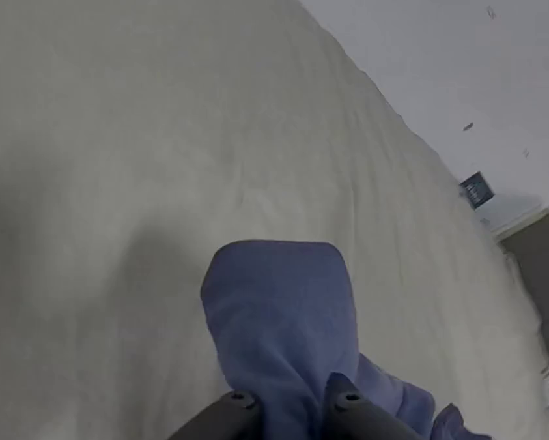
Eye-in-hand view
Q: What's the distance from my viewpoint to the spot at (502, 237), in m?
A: About 1.359 m from the camera.
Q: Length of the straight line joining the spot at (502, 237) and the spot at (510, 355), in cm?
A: About 85.9 cm apart.
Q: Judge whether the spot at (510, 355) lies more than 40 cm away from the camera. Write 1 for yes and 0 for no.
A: 1
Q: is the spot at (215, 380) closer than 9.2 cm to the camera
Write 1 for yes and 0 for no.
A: 0
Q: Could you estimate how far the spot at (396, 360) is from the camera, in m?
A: I'd estimate 0.339 m.
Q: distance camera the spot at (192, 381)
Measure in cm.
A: About 18.7 cm.
